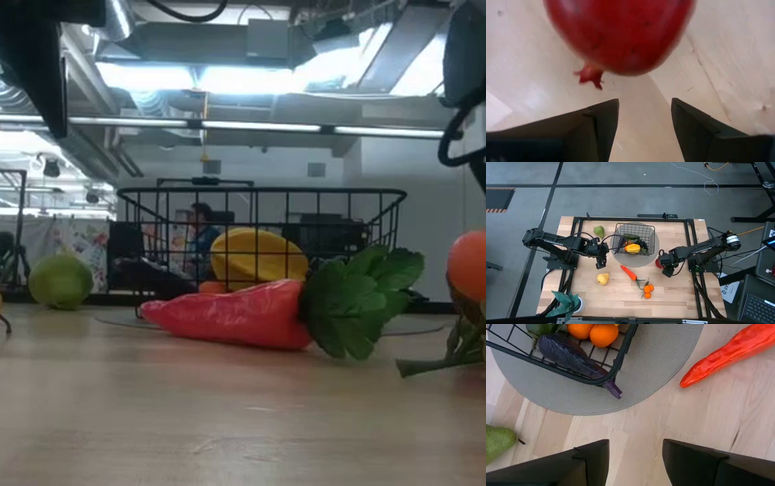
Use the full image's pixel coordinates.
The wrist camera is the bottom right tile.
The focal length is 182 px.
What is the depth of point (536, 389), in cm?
32.5
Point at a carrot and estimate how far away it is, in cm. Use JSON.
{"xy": [734, 347], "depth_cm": 25.7}
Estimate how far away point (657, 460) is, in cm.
28.3
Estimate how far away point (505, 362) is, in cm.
34.1
